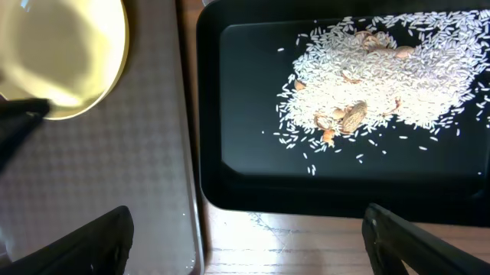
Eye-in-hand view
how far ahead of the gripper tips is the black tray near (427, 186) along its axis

12.2 cm

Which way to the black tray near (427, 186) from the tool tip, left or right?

right

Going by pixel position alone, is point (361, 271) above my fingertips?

no

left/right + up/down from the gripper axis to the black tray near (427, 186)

right by 17.4 cm and down by 6.9 cm

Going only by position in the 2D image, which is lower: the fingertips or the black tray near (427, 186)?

the fingertips

